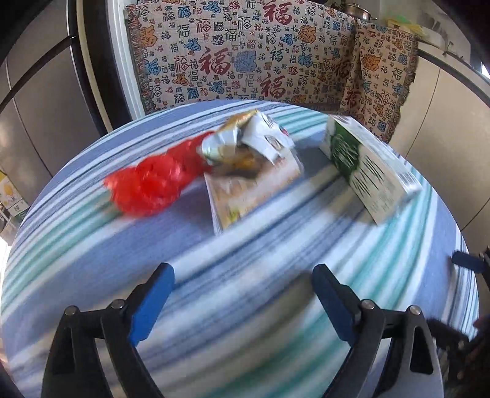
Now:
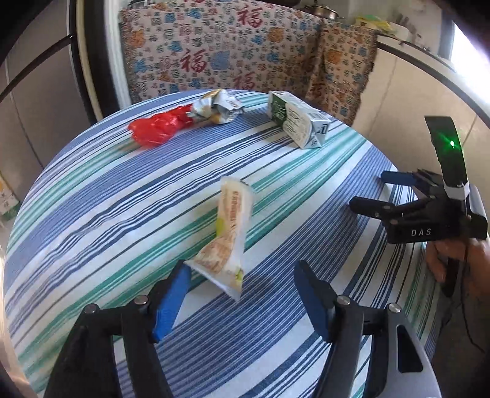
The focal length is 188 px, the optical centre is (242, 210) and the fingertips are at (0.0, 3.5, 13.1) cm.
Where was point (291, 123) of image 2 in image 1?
[365, 180]
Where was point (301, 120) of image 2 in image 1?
[386, 182]
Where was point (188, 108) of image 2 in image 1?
[200, 143]
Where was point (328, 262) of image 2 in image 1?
out of view
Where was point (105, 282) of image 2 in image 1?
out of view
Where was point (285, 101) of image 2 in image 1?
[359, 141]
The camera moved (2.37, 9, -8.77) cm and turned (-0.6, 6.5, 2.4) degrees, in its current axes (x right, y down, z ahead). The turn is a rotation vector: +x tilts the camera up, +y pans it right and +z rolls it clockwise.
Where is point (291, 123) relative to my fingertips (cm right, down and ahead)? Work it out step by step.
In image 1: (365, 180)
Lens distortion: too large to triangulate
Depth by eye ≈ 23.8 cm
Right of the camera ≈ 6.9 cm
Down from the camera ≈ -12.2 cm
Offset = (right, down, depth) - fingertips = (6.9, -12.2, 23.8) - (0.0, 3.5, 13.1) = (6.9, -15.7, 10.7) cm
Would the fingertips close on that exact spot? no
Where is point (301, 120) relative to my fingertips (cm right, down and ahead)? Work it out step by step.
In image 1: (386, 182)
Lens distortion: too large to triangulate
Depth by eye ≈ 21.6 cm
Right of the camera ≈ 7.8 cm
Down from the camera ≈ -11.8 cm
Offset = (right, down, depth) - fingertips = (7.8, -11.8, 21.6) - (0.0, 3.5, 13.1) = (7.8, -15.3, 8.5) cm
Would the fingertips close on that exact spot? no
